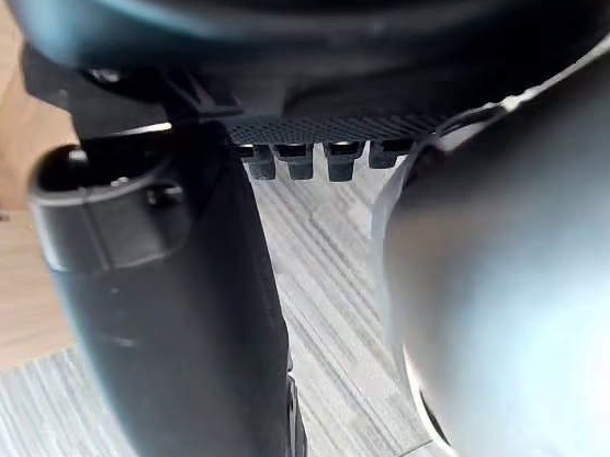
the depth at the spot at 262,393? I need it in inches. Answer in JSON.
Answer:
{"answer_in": 2.9}
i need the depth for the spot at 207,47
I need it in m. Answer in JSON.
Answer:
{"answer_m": 0.047}
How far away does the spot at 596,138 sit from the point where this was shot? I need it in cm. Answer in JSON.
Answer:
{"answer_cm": 4.9}
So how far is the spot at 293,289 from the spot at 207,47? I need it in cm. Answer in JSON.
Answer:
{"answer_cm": 65.7}
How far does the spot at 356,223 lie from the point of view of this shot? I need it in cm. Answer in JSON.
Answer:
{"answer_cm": 61.8}
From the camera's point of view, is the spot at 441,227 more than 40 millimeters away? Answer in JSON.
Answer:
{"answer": true}
